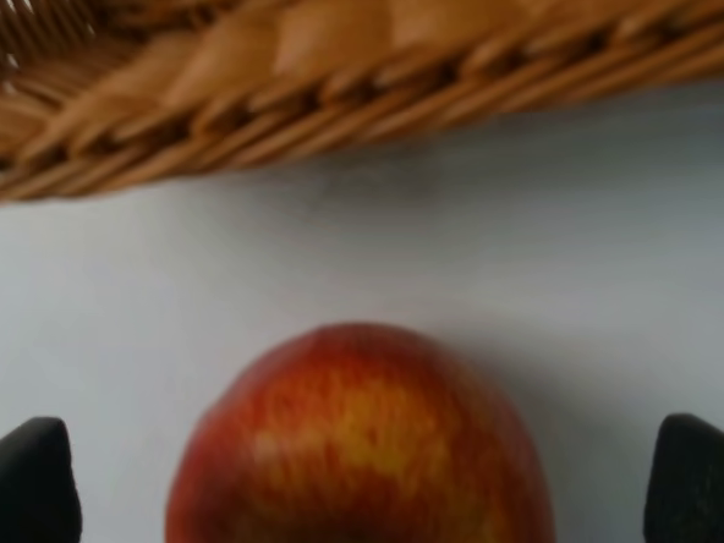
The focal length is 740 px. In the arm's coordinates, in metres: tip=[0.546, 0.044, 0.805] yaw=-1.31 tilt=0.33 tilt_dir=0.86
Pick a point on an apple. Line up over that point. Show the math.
Apple: at (358, 435)
Where the gripper would land: (357, 416)
Gap right in the image: about 0.000 m
Gap up in the image: about -0.003 m
Image right, in the arm's axes = (cos(yaw), sin(yaw)) = (cos(-1.31), sin(-1.31)) = (0.258, -0.966)
Image up, in the arm's axes = (-sin(yaw), cos(yaw)) = (0.966, 0.258)
Move = gap right * image right + gap up * image up = 0.000 * (0.258, -0.966) + (-0.003) * (0.966, 0.258) = (-0.003, -0.001) m
New position = tip + move = (0.546, 0.044) + (-0.003, -0.001) = (0.543, 0.043) m
Distance to move = sqrt((-0.003)^2 + (-0.001)^2) = 0.003 m
Already lined up (within 0.02 m)? 0.003 < 0.02, so yes
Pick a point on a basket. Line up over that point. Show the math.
Basket: at (86, 108)
Where the gripper would land: (357, 416)
Gap right in the image: about -0.055 m
Gap up in the image: about 0.054 m
Image right, in the arm's axes = (cos(yaw), sin(yaw)) = (cos(-1.31), sin(-1.31)) = (0.258, -0.966)
Image up, in the arm's axes = (-sin(yaw), cos(yaw)) = (0.966, 0.258)
Move = gap right * image right + gap up * image up = -0.055 * (0.258, -0.966) + 0.054 * (0.966, 0.258) = (0.038, 0.067) m
New position = tip + move = (0.546, 0.044) + (0.038, 0.067) = (0.584, 0.111) m
Distance to move = sqrt(0.038^2 + 0.067^2) = 0.077 m
Already lined up (within 0.02 m)? 0.077 >= 0.02, so no
